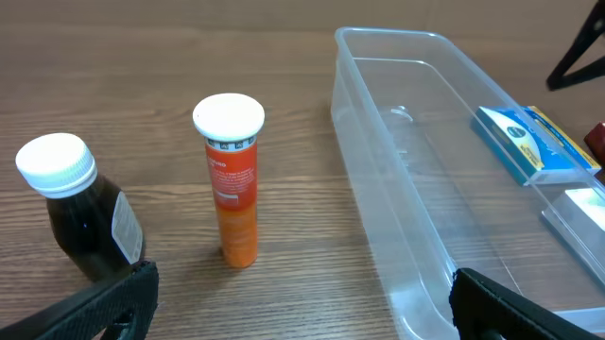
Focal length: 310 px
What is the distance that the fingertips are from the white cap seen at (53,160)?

5.5 in in a straight line.

